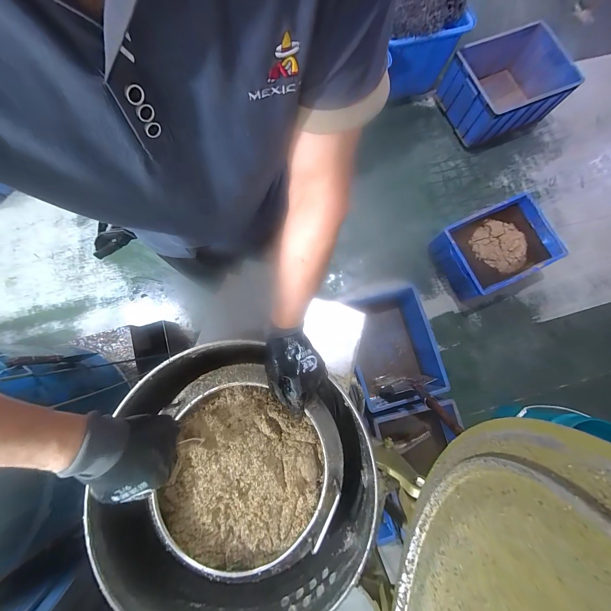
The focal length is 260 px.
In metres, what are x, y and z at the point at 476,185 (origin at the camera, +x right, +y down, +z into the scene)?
(0.920, -0.645, 1.429)

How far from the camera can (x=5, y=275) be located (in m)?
1.301

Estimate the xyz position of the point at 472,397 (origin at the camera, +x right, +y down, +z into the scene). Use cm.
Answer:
(80.9, 44.3, 128.0)

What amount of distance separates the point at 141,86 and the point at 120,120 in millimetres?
26

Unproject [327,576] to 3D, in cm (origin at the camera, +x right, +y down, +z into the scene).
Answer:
(3.9, 48.5, 47.5)

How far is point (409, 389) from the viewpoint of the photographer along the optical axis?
103.7 cm

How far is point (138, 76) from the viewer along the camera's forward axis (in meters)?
0.166

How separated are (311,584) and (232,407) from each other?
0.341 meters

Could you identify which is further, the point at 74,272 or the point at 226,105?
the point at 74,272

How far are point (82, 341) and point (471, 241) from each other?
5.531ft

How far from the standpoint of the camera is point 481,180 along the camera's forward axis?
1.437 m

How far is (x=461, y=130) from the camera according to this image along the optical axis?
1.415 m

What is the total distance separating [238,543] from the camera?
503mm

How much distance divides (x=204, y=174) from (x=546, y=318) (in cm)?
181.4

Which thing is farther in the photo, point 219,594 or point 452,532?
point 219,594

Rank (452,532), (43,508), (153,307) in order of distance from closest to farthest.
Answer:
1. (452,532)
2. (43,508)
3. (153,307)

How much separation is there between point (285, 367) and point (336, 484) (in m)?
0.258

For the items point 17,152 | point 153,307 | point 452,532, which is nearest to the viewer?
point 17,152

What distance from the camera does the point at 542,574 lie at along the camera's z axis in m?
0.185

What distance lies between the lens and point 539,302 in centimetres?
133.1

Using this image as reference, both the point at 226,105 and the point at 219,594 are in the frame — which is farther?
the point at 219,594

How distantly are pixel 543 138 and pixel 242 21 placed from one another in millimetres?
2082

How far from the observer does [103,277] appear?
132.3cm
